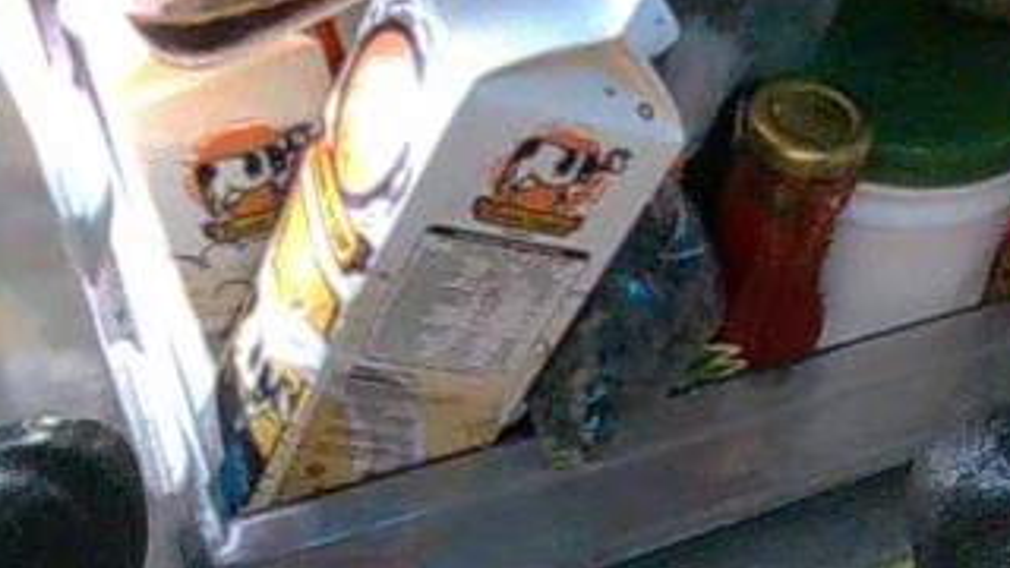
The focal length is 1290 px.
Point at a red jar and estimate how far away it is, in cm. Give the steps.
Position in the image: (796, 216)
Edges: (744, 356), (816, 85)
Apparent size = sqrt((816 - 744)^2 + (356 - 85)^2) = 280 px
Real size ≈ 9.3 cm
Distance = focal length * real size / apparent size = 1290 * 9.3 / 280 = 42.8 cm
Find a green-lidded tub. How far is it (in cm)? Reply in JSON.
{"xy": [942, 134], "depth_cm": 40.4}
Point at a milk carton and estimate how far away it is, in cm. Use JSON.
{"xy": [437, 235], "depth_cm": 33.4}
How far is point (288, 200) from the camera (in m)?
0.390
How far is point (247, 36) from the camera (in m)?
0.311
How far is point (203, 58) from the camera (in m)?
0.313
